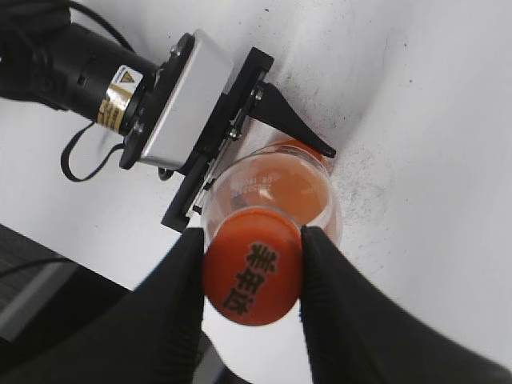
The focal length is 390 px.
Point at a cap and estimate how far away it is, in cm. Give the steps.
Position in the image: (253, 258)
Endpoints: (252, 208), (252, 325)
Apparent span = 325 - 208 = 117 px
Physical span: about 3.2 cm
Depth = focal length * physical span / apparent span = 390 * 3.2 / 117 = 10.7 cm
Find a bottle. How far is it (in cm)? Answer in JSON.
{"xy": [276, 191], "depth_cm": 14.3}
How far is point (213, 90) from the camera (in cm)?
19.9
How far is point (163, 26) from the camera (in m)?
0.339
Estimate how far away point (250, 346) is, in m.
0.363
